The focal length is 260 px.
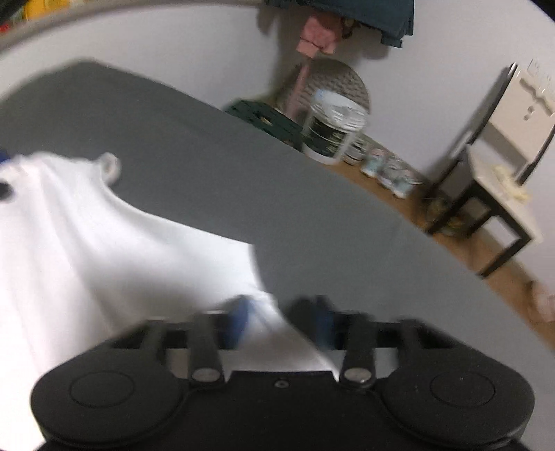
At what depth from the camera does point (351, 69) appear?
43.84 inches

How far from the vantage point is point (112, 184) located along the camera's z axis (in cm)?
17.8

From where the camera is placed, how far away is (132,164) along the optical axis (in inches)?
7.69

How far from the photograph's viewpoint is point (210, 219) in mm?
184

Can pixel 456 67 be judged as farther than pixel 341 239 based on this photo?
Yes

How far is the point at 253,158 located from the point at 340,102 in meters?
1.000

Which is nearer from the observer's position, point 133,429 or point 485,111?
point 133,429

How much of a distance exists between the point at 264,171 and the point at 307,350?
0.156 metres

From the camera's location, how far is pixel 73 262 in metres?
0.132

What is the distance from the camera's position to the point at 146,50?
51.7cm

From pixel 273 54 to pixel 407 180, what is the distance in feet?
3.167

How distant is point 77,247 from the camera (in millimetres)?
137

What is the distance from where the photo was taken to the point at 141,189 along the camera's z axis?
0.601 ft

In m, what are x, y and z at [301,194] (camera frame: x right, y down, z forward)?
(0.017, -0.042, 0.222)

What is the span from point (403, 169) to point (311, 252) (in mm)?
1344

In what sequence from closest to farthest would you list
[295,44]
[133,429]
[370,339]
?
[133,429] < [370,339] < [295,44]

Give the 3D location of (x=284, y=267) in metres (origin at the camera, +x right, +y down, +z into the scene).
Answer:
(0.002, 0.016, 0.178)

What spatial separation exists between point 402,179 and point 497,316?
3.957 feet

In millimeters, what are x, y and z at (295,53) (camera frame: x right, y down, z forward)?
(71, -1029, 1128)

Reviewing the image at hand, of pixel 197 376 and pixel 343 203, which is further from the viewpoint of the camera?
pixel 343 203

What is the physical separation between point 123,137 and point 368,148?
1.329 m

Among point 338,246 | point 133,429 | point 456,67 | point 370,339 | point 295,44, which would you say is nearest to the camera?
point 133,429

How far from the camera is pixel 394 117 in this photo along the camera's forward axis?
120.2 centimetres
